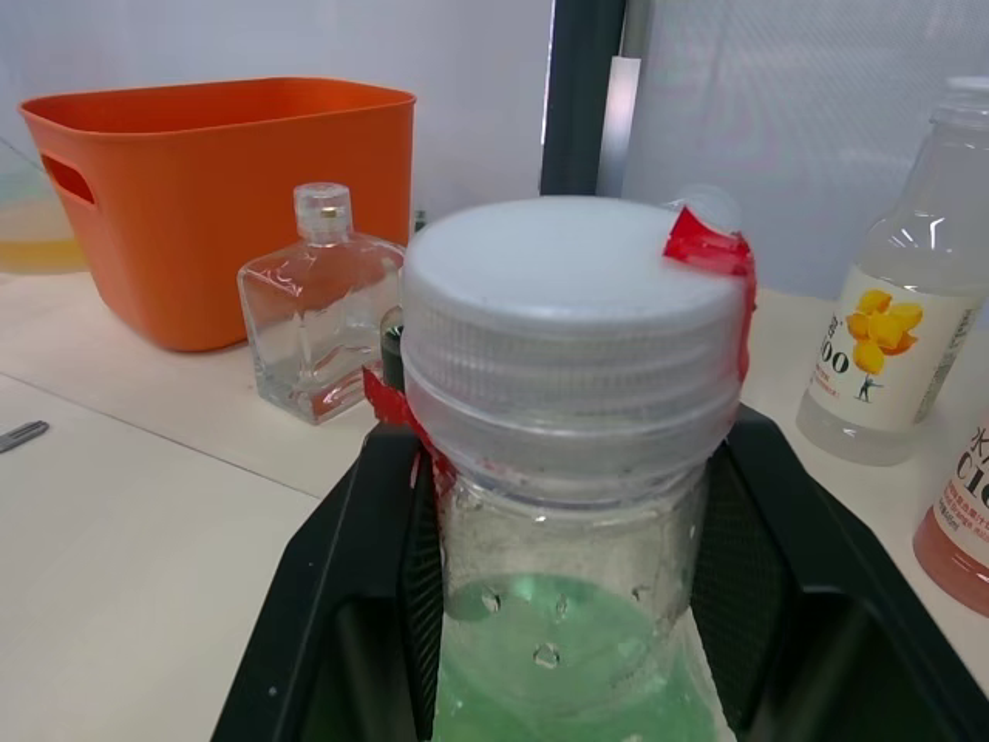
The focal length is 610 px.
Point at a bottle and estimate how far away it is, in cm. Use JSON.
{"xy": [317, 297], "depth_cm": 33.4}
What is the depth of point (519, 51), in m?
0.600
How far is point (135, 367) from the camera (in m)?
0.399
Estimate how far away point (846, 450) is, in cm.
33.6
